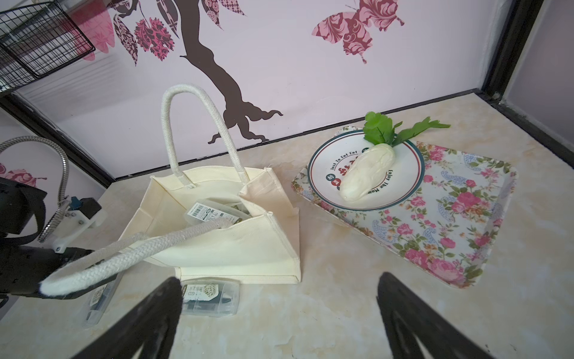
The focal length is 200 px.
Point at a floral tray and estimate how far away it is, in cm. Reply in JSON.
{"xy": [441, 228], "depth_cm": 28.9}
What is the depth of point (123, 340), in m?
0.06
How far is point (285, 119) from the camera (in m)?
0.57
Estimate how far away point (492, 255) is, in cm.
25.4
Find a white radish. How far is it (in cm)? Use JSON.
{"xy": [365, 173], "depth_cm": 33.2}
